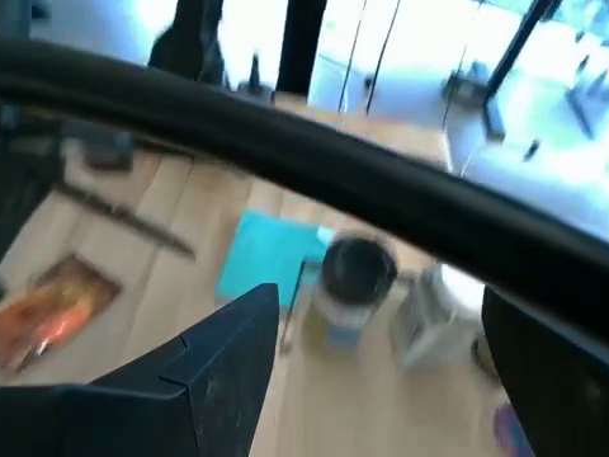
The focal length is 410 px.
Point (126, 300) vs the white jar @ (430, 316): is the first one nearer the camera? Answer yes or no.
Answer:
No
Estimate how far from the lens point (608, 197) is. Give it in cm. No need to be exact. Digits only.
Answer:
199
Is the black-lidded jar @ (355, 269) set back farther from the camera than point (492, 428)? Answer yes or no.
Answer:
No
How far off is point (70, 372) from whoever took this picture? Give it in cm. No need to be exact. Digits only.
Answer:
42
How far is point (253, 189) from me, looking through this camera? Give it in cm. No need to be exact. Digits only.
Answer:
59
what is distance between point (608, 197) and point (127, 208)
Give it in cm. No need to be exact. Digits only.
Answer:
232
